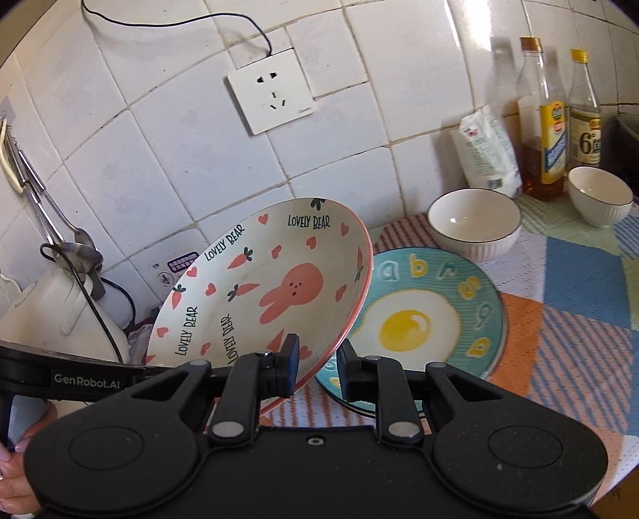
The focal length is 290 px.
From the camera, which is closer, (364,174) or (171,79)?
(171,79)

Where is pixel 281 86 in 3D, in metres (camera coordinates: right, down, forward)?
(-0.040, -0.246, 0.321)

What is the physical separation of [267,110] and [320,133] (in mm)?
79

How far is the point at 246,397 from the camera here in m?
0.071

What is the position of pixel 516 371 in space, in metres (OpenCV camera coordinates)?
(0.211, 0.095, 0.248)

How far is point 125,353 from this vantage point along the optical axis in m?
0.463

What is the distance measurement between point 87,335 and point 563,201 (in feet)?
2.865

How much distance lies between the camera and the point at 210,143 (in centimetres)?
35.4

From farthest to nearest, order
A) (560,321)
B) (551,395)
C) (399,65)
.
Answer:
(399,65)
(560,321)
(551,395)

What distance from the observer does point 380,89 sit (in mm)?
337

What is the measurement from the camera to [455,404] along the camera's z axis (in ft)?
0.215

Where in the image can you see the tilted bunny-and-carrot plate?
(263,288)

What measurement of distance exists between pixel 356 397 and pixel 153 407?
2.43 inches

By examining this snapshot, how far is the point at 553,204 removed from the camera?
1.299 feet

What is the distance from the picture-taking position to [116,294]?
47.7cm

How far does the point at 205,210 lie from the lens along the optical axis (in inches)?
16.32

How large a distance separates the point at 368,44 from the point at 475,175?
262mm

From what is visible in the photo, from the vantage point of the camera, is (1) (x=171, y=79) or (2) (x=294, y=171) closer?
(1) (x=171, y=79)
